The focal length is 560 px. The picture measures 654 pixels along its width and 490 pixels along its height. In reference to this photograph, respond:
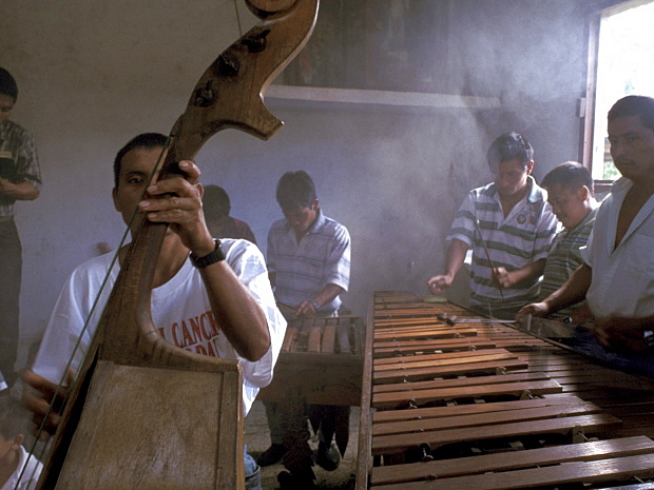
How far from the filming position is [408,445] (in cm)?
150

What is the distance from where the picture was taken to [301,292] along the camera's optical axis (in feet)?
14.3

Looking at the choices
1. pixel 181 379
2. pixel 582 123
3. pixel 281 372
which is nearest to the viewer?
pixel 181 379

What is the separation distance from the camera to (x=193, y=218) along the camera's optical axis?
1.30 meters

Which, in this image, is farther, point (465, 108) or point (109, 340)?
point (465, 108)

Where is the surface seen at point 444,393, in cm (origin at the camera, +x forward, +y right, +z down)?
(186, 40, 50)

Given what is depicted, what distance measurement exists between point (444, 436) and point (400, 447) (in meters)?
0.14

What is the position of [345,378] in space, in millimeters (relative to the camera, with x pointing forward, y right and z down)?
(2845, 98, 688)

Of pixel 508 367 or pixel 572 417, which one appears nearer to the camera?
pixel 572 417

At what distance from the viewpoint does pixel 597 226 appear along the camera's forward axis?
9.60 ft

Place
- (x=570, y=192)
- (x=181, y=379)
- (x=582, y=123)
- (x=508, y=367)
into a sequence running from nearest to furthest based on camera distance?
1. (x=181, y=379)
2. (x=508, y=367)
3. (x=570, y=192)
4. (x=582, y=123)

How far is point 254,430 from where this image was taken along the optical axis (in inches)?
174

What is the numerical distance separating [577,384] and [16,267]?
429cm

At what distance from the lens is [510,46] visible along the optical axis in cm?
547

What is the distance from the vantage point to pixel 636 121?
102 inches

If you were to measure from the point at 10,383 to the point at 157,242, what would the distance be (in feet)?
13.9

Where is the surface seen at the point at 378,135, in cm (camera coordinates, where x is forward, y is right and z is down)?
(604, 55, -116)

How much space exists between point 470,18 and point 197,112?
16.8ft

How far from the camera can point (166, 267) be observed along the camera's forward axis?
5.81 feet

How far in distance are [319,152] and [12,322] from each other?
3.21 m

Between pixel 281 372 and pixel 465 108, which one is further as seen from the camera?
pixel 465 108

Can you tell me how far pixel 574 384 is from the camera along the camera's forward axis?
1.93 m

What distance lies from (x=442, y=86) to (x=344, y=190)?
56.8 inches
